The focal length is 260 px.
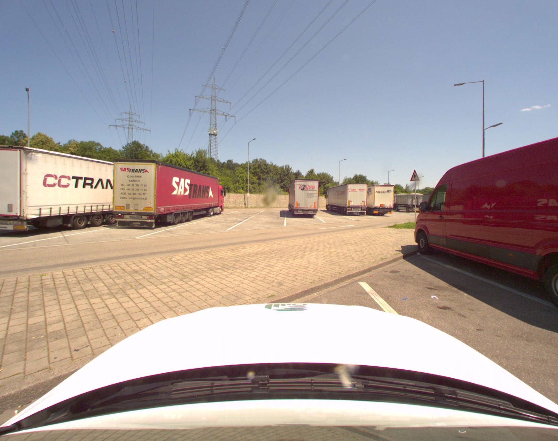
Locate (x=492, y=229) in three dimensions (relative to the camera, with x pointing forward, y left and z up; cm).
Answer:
(497, -413, -17)

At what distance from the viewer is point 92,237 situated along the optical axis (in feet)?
40.8

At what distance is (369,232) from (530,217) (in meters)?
8.49

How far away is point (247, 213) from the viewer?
3308 cm

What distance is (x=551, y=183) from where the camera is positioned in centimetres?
380

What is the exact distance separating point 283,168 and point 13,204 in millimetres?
51380

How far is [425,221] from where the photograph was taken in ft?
25.6

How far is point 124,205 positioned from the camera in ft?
50.0

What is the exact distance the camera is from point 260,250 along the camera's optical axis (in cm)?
798

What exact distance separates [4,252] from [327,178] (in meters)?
66.5

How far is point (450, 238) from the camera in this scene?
6447mm

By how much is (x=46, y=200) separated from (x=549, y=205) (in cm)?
1762

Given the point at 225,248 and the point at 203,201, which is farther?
the point at 203,201

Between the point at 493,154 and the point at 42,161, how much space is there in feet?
56.1

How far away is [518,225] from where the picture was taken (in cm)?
437

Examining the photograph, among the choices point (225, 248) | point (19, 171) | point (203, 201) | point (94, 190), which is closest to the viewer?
point (225, 248)

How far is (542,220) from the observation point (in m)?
3.93

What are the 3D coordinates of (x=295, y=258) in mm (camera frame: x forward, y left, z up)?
(6841, -422, -970)

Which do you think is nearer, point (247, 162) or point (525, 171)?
point (525, 171)

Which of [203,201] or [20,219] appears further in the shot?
[203,201]

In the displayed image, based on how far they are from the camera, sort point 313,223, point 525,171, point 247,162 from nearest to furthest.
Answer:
point 525,171
point 313,223
point 247,162

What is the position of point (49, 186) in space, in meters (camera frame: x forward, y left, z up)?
(12.67, 11.18, 1.63)

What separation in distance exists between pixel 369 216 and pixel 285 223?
15505 millimetres
